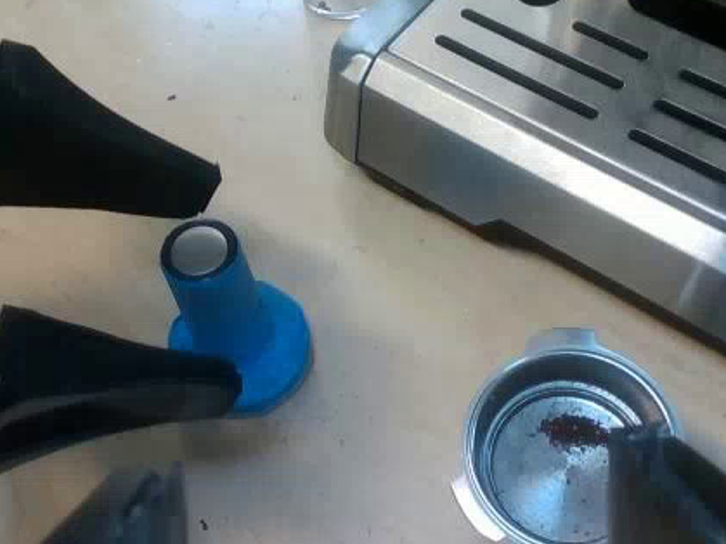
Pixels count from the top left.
Distance from the blue tamper at pixel column 227, row 310 to the metal holder at pixel column 558, row 449, in cm?
Answer:
roughly 11.1 centimetres
Check the photo: how much farther is the espresso machine at pixel column 636, row 113 than the metal holder at pixel column 558, row 449, in cm?
Answer:
roughly 5.0 centimetres
How far back from the lens is the blue tamper at pixel column 227, row 310, in cm?
Answer:
roughly 33.5 centimetres
What's the range from the camera to the surface at column 328, row 392, in cm?
Answer:
roughly 37.1 centimetres
Depth to the surface at column 522, row 227, please. (in cm)
Answer:
roughly 36.7 centimetres
depth from camera for the surface at column 349, row 231
(in cm)
Answer:
roughly 40.8 centimetres
